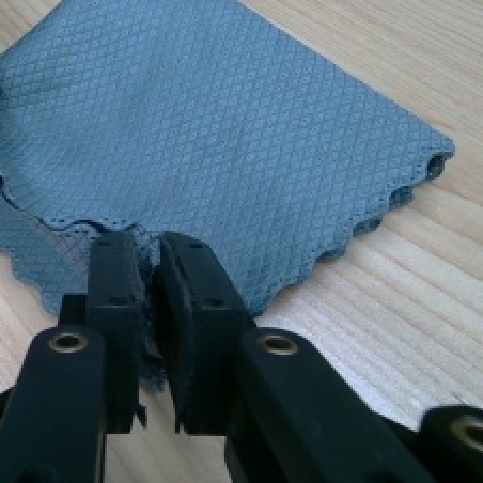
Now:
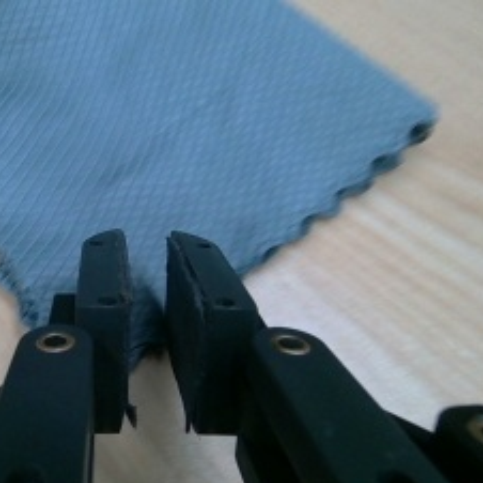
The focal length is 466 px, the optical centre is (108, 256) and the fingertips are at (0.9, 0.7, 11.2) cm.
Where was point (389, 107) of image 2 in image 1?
[404, 139]
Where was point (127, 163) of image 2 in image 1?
[139, 209]
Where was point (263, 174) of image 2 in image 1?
[277, 212]
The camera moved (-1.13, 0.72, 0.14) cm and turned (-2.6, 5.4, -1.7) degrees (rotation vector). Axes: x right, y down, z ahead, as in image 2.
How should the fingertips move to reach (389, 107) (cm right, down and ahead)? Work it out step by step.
Match in image 1: (404, 139)
Lens distortion: small
With the camera's turn undone = (404, 139) rotated by (2.6, -5.4, 1.7) degrees = (352, 131)
Parallax in x = 352 − 389 = -37 px
Pixels from centre = 352 − 108 = 244 px
Depth = (focal length × move right − pixels from centre × move ahead) / parallax = (466 × (-1.13) − 244 × 0.14) / (-37) = (-526.58 − 34.16) / (-37) = -560.74 / (-37) = 15.2 cm
Right of the camera = (x − centre x) × depth / focal length = (389 − 108) × 15.2 / 466 = 9.2 cm
Down from the camera = (y − centre y) × depth / focal length = (107 − 256) × 15.2 / 466 = -4.9 cm
From the fingertips = (right, down, depth) − fingertips = (9.2, -4.9, 15.2) − (0.9, 0.7, 11.2) = (8.3, -5.6, 4.0) cm
Between the fingers? no
